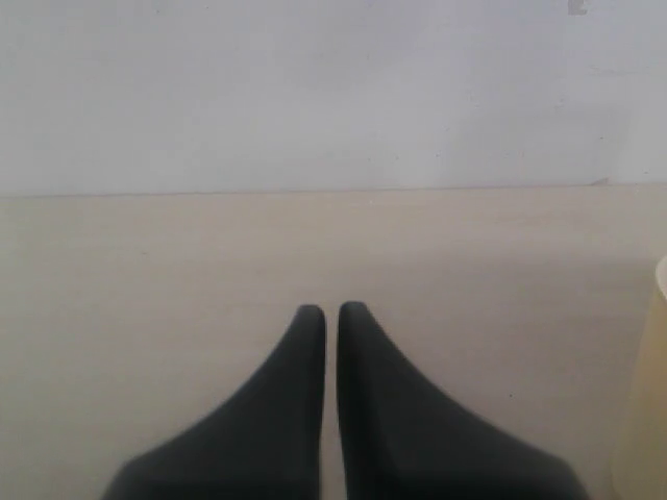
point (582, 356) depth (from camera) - 0.40 m
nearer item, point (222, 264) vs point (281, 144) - point (222, 264)
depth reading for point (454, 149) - 0.67 m
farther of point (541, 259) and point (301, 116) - point (301, 116)
